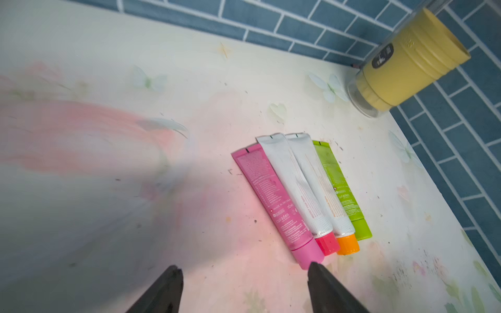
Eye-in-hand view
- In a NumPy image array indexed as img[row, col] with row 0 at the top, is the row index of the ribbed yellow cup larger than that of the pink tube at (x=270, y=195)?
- no
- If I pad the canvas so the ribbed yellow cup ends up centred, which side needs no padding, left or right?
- left
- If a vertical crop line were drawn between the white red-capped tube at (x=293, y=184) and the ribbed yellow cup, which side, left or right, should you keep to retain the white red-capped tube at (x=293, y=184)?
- left
